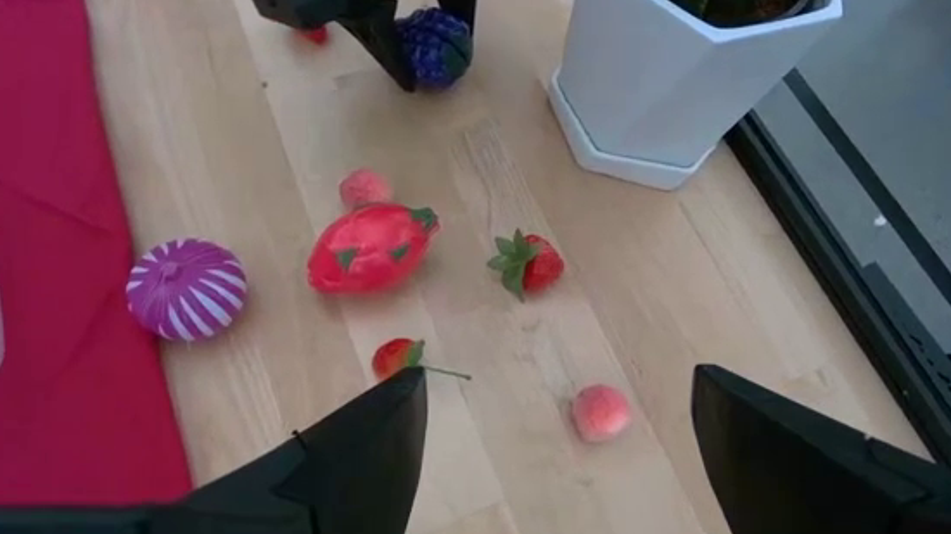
(1) After a quarter turn clockwise of the image, which of the pink ball @ (599,410) or the strawberry @ (526,261) lies closer to the right edge?
Solution: the strawberry
(2) To slide the purple-white striped ball @ (187,282) away from the strawberry @ (526,261), which way should I push it, left or right, from the camera's view?
Solution: left
(3) Ranking the objects by how close they appear to the image's bottom edge, closest first, does the strawberry @ (526,261) rank above the pink ball @ (599,410)?
Solution: no
(4) With x increasing rightward in the image, would sorting the list [the pink ball @ (599,410), the purple-white striped ball @ (187,282)] by descending x leave it unchanged?
Solution: yes
(5) If someone assumed the pink ball @ (599,410) was exactly as large as the purple-white striped ball @ (187,282), would they underestimate or overestimate the size of the pink ball @ (599,410)?
Solution: overestimate
